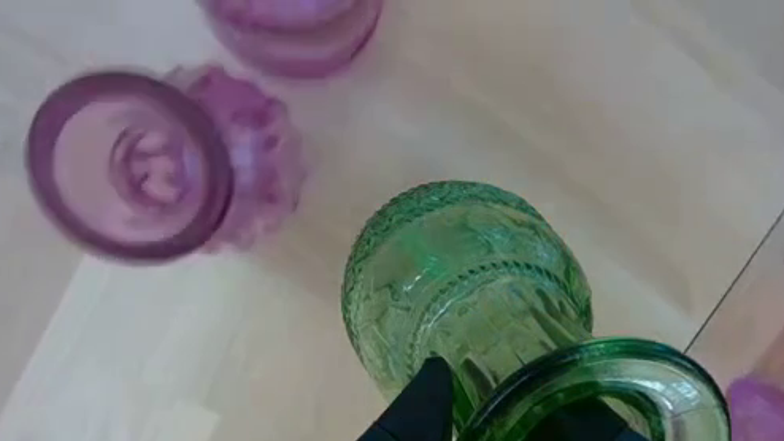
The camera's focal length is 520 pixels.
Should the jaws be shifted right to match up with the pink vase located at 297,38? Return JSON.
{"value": false}

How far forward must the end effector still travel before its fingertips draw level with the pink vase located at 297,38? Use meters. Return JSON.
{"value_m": 0.118}

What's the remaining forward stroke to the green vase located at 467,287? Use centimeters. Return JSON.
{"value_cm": 2.1}

